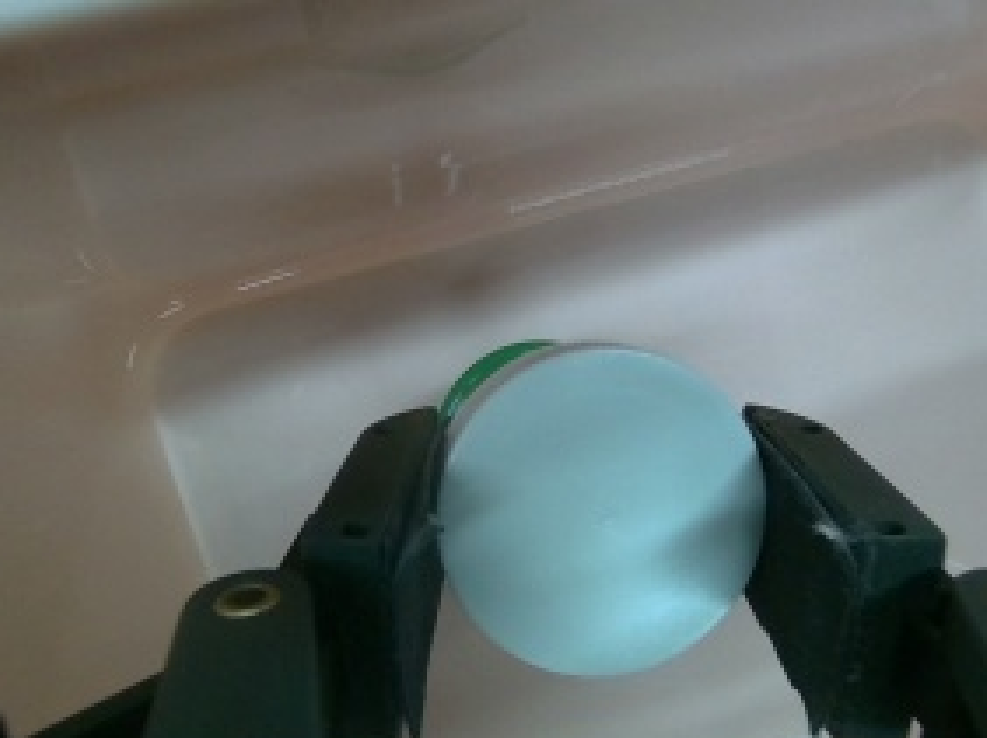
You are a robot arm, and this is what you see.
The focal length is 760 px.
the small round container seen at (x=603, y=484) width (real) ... 3.9 centimeters.
